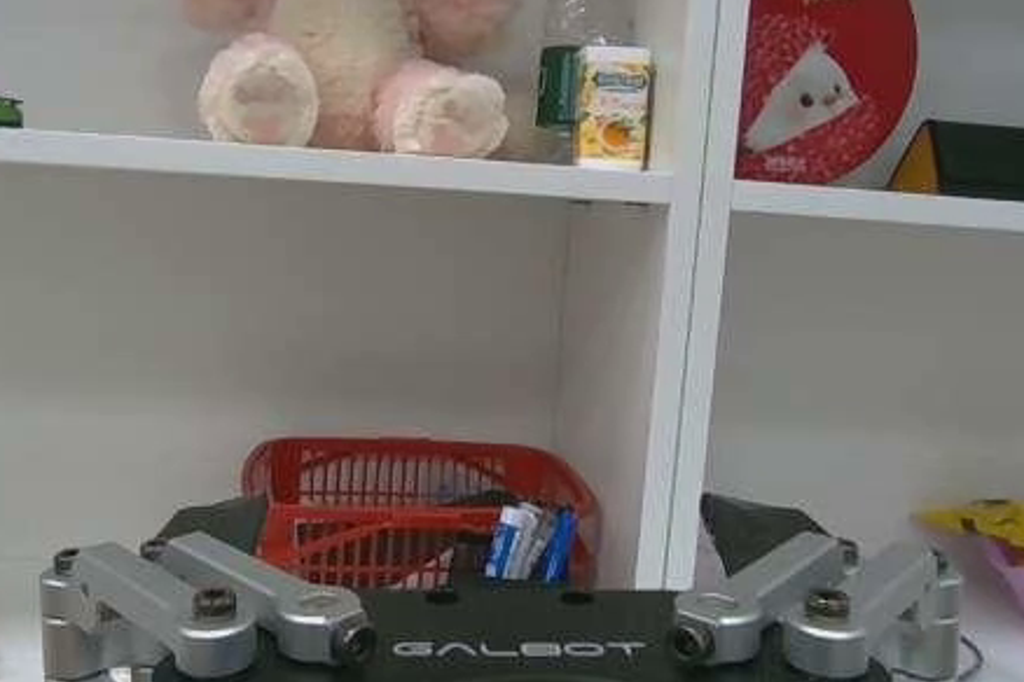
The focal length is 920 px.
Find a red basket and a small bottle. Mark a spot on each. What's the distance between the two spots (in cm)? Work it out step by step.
Red basket: pixel (363, 515), depth: about 59.5 cm
Small bottle: pixel (585, 15), depth: about 61.7 cm
Difference in the image plane: about 36.4 cm
Depth difference = 61.7 - 59.5 = 2.2 cm
Total distance = sqrt(difference in the image plane^2 + depth difference^2) = sqrt(36.4^2 + 2.2^2) = 36.5 cm
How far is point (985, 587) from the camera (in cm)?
83.4
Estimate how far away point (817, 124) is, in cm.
71.6
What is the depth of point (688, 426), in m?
0.562
